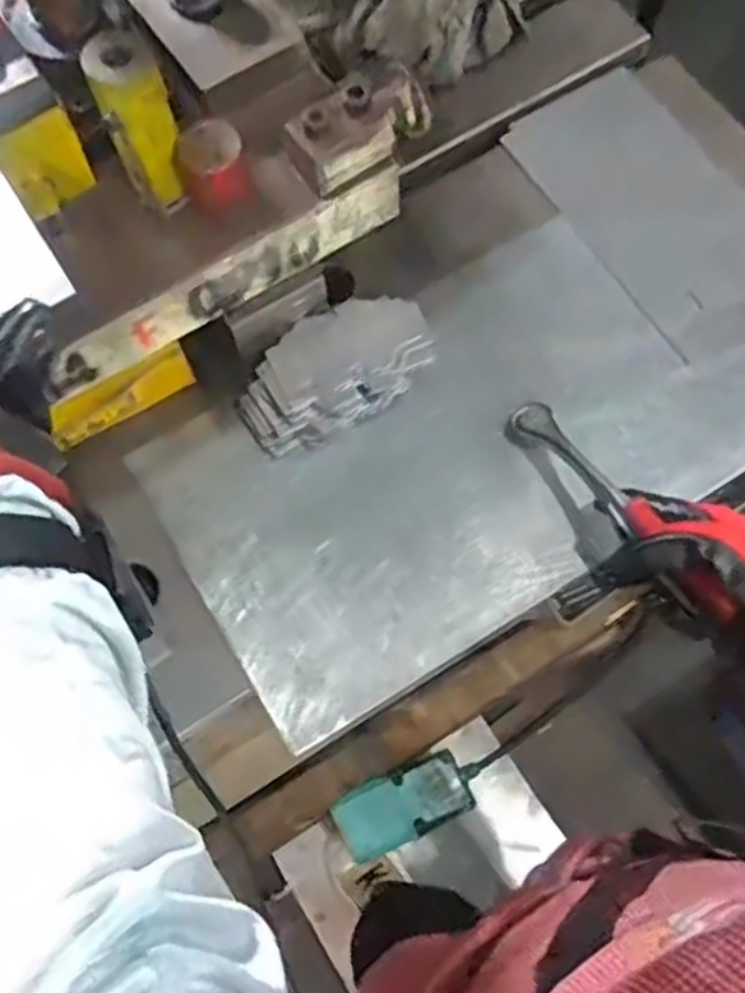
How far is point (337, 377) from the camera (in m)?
0.619
